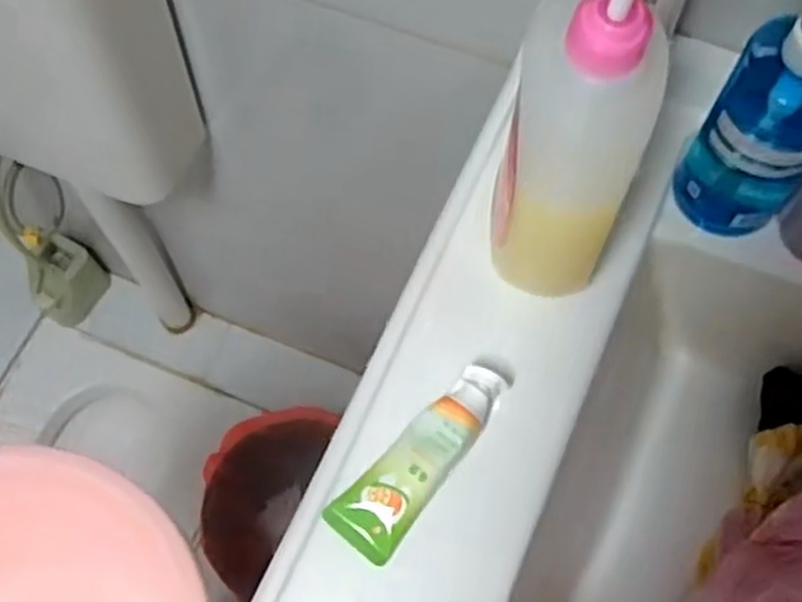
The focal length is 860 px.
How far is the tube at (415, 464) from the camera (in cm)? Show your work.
Edge pixels: (508, 381), (347, 543)
Real size ≈ 13.3 cm
Size in pixels = √((508 - 347)² + (543 - 381)²) = 228 px
Distance = focal length · real size / size in pixels = 860 · 13.3 / 228 = 50.2 cm
